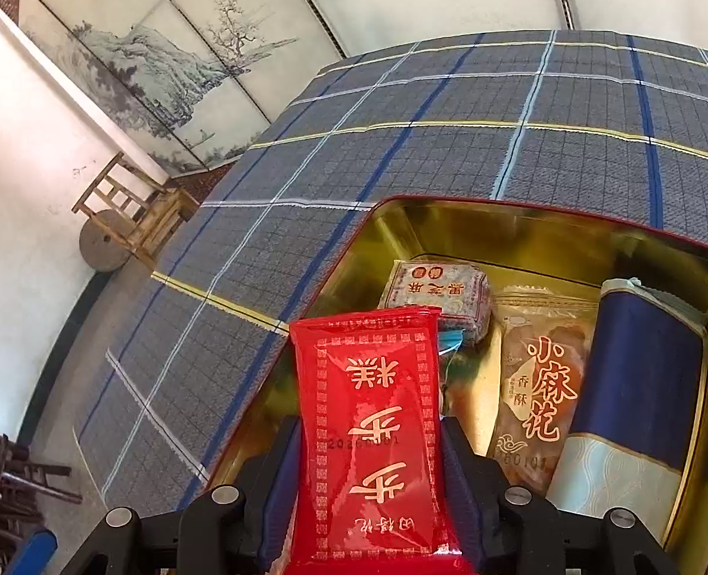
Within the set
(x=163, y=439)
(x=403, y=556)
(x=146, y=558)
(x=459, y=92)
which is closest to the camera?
(x=146, y=558)

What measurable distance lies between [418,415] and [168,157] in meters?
1.95

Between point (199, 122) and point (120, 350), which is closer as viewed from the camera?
point (120, 350)

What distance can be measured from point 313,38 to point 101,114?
242.9cm

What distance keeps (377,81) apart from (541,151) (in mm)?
296

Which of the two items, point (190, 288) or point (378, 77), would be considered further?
point (378, 77)

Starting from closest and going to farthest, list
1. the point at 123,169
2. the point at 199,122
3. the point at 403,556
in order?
the point at 403,556 → the point at 199,122 → the point at 123,169

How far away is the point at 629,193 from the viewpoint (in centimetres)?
18.2

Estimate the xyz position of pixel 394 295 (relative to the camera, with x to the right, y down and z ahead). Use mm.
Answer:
(21, 4, 185)

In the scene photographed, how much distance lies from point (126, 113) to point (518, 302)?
190.1 cm

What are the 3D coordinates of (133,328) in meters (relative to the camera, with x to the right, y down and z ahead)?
(-0.255, 0.040, 0.367)

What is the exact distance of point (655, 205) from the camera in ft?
0.55

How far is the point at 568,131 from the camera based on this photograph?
23.7 cm

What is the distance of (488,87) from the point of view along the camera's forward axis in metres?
0.32

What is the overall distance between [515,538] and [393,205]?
17.3 centimetres

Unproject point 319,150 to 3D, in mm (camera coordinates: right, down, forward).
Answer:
(-38, -152, 385)

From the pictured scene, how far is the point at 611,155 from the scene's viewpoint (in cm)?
20.5

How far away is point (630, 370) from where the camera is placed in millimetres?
110

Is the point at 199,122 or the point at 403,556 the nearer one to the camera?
the point at 403,556

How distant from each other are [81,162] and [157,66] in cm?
175.9

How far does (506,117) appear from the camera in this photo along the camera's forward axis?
0.28 m

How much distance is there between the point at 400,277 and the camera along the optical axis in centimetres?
19.0

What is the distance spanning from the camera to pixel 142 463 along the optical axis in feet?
0.72
